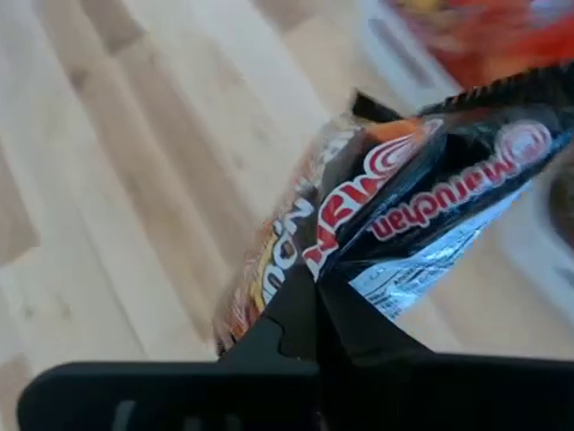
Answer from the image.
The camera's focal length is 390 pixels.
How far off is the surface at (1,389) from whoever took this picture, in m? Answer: 0.296 meters
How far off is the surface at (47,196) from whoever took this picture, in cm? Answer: 32.6 centimeters
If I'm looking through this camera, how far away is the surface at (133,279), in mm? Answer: 300 millimeters
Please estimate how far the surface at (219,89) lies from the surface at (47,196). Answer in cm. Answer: 17.8 centimeters
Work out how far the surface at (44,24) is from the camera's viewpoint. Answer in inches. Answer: 14.4 inches
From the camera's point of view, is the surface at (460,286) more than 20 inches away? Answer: No
